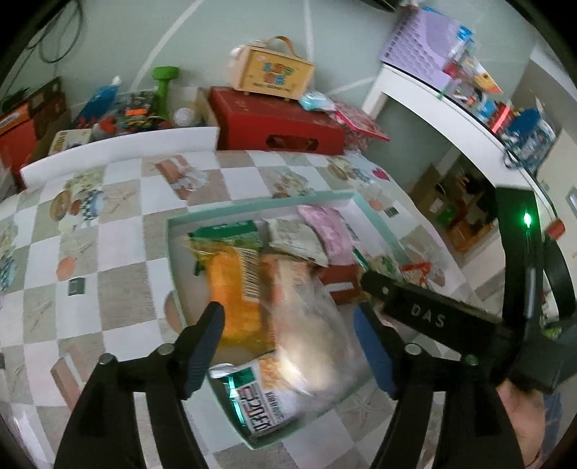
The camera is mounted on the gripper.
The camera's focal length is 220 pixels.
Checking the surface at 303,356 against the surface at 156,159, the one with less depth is the surface at 303,356.
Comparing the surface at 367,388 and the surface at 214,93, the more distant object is the surface at 214,93.
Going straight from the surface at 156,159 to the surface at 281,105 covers 0.37 m.
